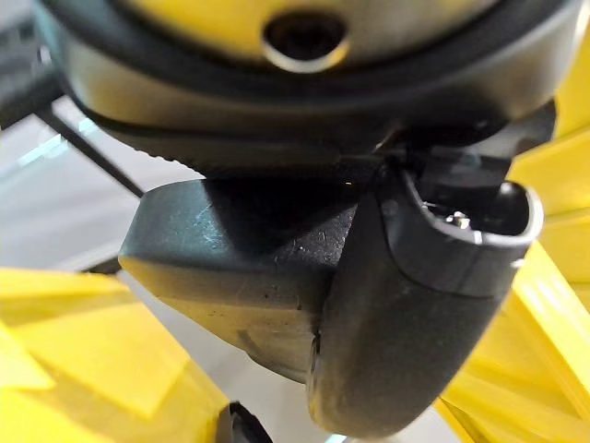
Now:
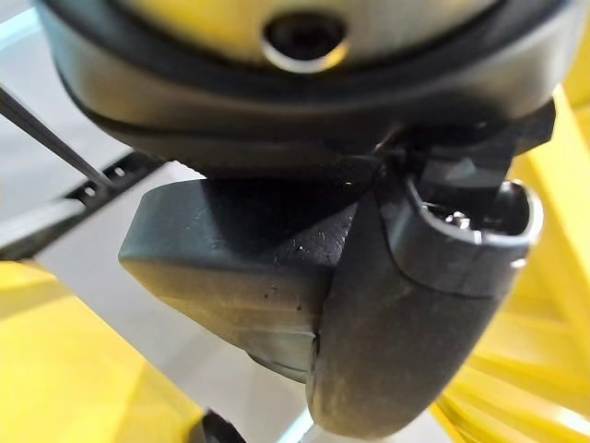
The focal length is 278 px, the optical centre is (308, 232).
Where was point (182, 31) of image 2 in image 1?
on the gripper
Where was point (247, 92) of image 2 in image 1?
on the gripper
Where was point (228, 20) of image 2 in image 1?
on the gripper
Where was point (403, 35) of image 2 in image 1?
on the gripper
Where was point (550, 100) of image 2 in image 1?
on the gripper
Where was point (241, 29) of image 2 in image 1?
on the gripper
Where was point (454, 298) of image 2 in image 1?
on the gripper
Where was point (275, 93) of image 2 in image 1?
on the gripper
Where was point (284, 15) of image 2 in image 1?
on the gripper
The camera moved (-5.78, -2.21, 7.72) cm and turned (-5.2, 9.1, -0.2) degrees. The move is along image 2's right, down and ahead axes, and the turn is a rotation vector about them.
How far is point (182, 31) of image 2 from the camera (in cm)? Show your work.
Same point in image 1: it moves with the camera, so can't triangulate
Depth by eye ~ 4.5 cm
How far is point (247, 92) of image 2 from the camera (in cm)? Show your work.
Same point in image 1: it moves with the camera, so can't triangulate
Depth by eye ~ 5.0 cm
